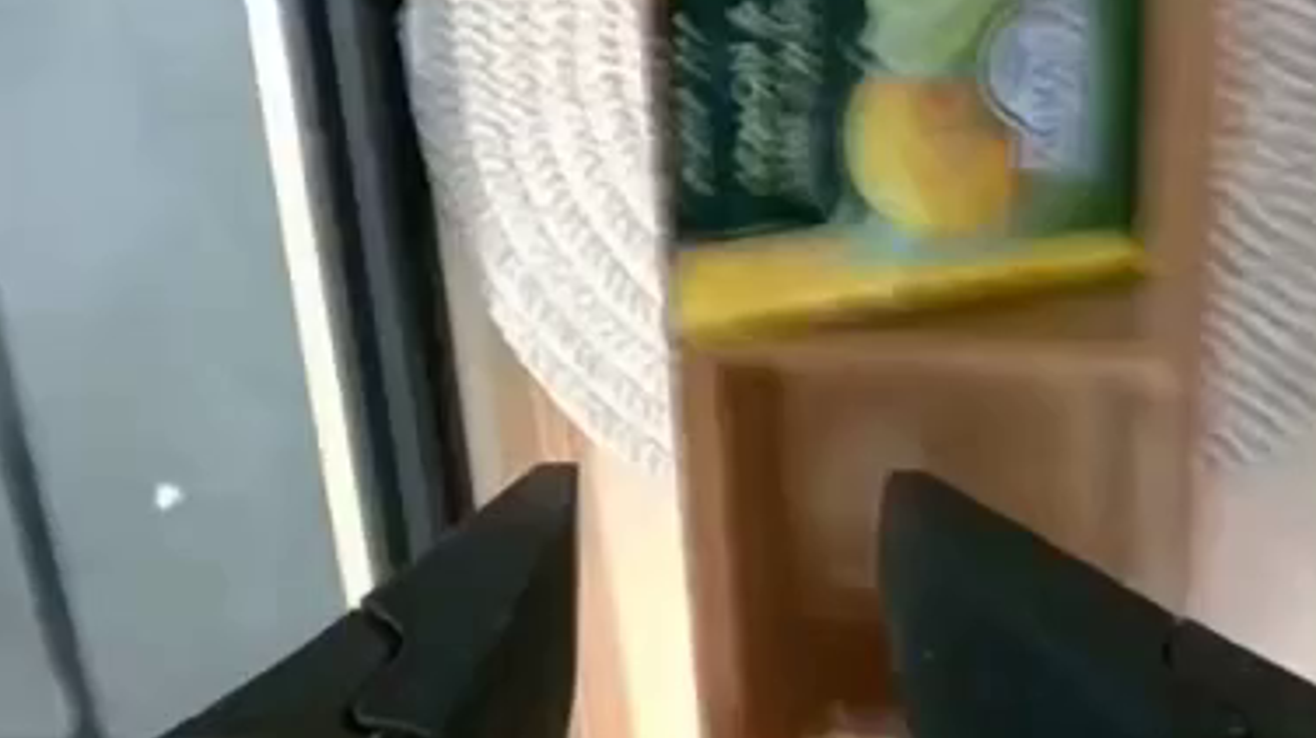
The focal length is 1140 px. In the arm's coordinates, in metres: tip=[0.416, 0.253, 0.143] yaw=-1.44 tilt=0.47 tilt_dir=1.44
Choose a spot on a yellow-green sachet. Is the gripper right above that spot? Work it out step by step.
Yellow-green sachet: pixel (901, 89)
Spot straight below the gripper: (928, 359)
Gap right in the image ~ -0.004 m
Gap up in the image ~ 0.041 m
Image right, in the arm's axes = (cos(yaw), sin(yaw)) = (cos(-1.44), sin(-1.44)) = (0.130, -0.991)
Image up, in the arm's axes = (-sin(yaw), cos(yaw)) = (0.991, 0.130)
Move = gap right * image right + gap up * image up = -0.004 * (0.130, -0.991) + 0.041 * (0.991, 0.130) = (0.040, 0.009) m
New position = tip + move = (0.416, 0.253) + (0.040, 0.009) = (0.456, 0.262) m
Length of the move = sqrt(0.040**2 + 0.009**2) = 0.041 m
Lined up (within 0.02 m)? 0.041 >= 0.02, so no
